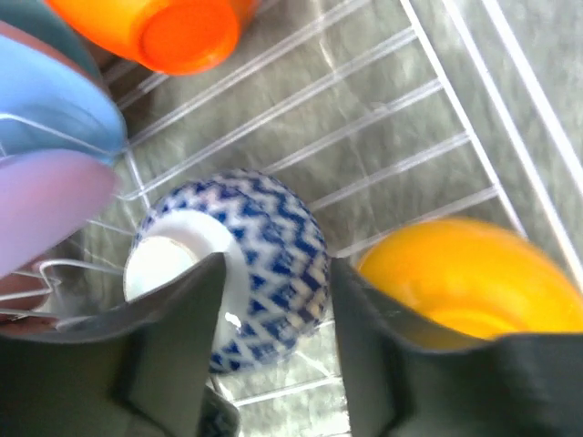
Is the blue-patterned bowl located at [241, 214] further left than the gripper is? Answer yes or no. -> Yes.
Fingertips: closer than 6 cm to the dish rack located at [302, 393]? Answer yes or no. -> No.
How far is it, along the gripper's heading, from the fingertips to the blue-patterned bowl located at [241, 214]? Give it in cm. -> 2.0 cm.
